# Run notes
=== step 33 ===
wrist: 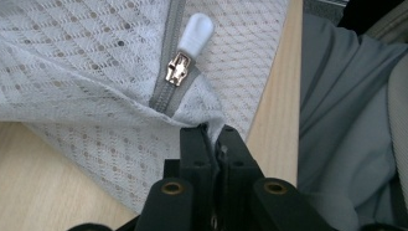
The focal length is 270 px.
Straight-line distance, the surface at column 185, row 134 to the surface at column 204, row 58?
2.9 inches.
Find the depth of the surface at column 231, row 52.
6.4 inches.
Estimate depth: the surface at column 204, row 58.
6.2 inches.
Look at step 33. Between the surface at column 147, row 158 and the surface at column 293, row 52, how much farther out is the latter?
2.5 inches.
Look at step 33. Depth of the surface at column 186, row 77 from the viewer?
4.6 inches.
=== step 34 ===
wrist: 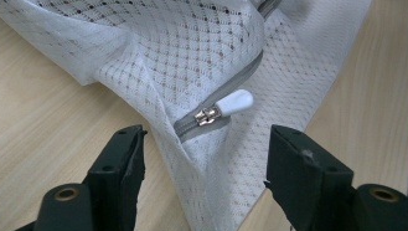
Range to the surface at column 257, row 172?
6.7 inches.
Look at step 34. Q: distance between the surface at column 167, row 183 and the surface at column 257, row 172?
2.2 inches.
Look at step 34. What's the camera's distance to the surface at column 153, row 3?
5.8 inches.
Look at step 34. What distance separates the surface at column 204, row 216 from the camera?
5.4 inches.
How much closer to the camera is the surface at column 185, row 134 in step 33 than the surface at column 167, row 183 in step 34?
2.4 inches.
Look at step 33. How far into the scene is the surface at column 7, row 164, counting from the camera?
4.5 inches.
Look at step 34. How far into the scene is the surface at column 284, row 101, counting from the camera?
8.2 inches.
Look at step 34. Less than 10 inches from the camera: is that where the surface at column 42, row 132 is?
Yes.
